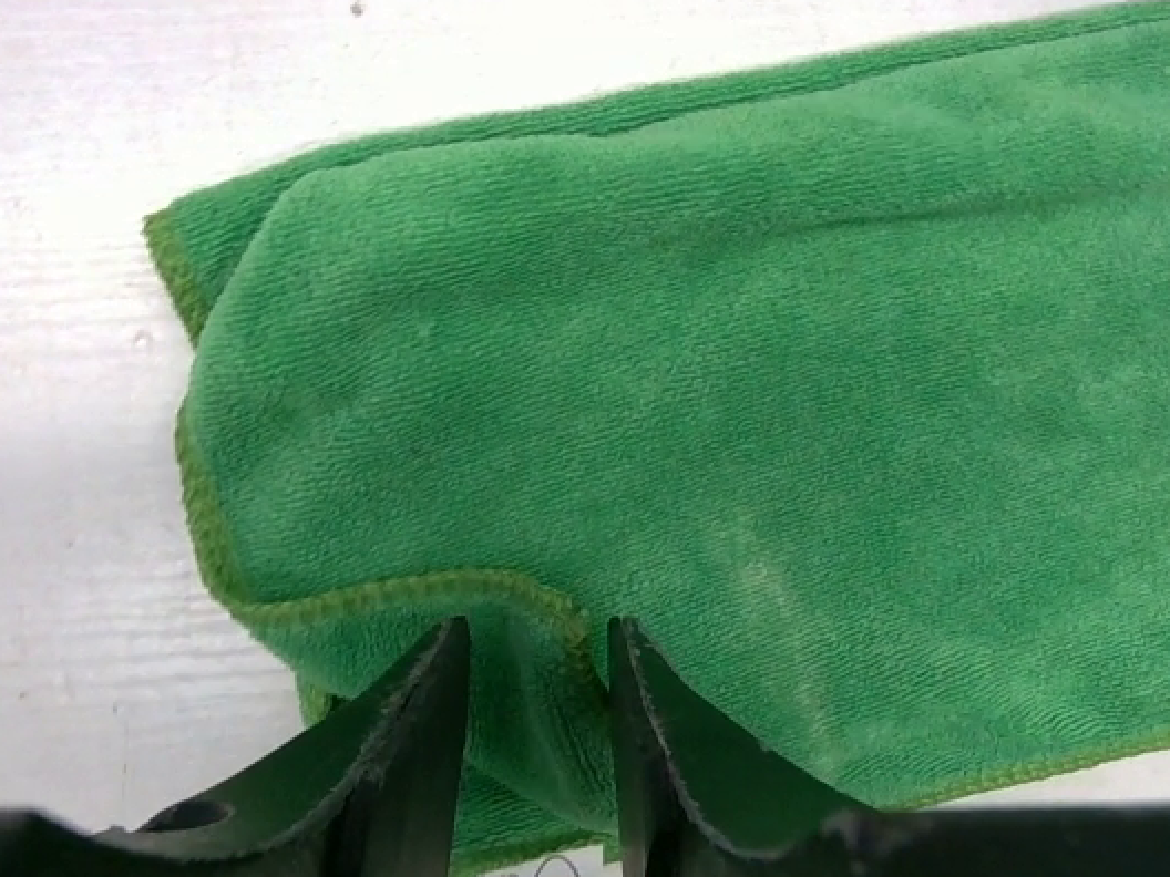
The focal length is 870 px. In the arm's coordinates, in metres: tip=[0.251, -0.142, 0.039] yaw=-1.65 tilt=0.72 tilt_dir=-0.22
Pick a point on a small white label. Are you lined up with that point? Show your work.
Small white label: at (570, 869)
Where the gripper would land if lowered straight down: (535, 611)
Offset right in the picture ≈ 0.009 m
Offset up in the picture ≈ -0.061 m
Picture right, in the arm's axes = (cos(yaw), sin(yaw)) = (cos(-1.65), sin(-1.65)) = (-0.079, -0.997)
Picture up, in the arm's axes = (-sin(yaw), cos(yaw)) = (0.997, -0.079)
Move = offset right * picture right + offset up * picture up = 0.009 * (-0.079, -0.997) + (-0.061) * (0.997, -0.079) = (-0.062, -0.004) m
Target = tip + move = (0.251, -0.142) + (-0.062, -0.004) = (0.189, -0.146) m
Distance to move = sqrt((-0.062)^2 + (-0.004)^2) = 0.062 m
Lined up (within 0.02 m)? 0.062 >= 0.02, so no
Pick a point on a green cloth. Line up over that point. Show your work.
Green cloth: at (863, 368)
Where the gripper would land if lowered straight down: (535, 611)
Offset right in the picture ≈ 0.067 m
Offset up in the picture ≈ 0.045 m
Picture right, in the arm's axes = (cos(yaw), sin(yaw)) = (cos(-1.65), sin(-1.65)) = (-0.079, -0.997)
Picture up, in the arm's axes = (-sin(yaw), cos(yaw)) = (0.997, -0.079)
Move = offset right * picture right + offset up * picture up = 0.067 * (-0.079, -0.997) + 0.045 * (0.997, -0.079) = (0.040, -0.070) m
Target = tip + move = (0.251, -0.142) + (0.040, -0.070) = (0.291, -0.212) m
Distance to move = sqrt(0.040^2 + (-0.070)^2) = 0.081 m
Lined up before the move (within 0.02 m)? 0.081 >= 0.02, so no
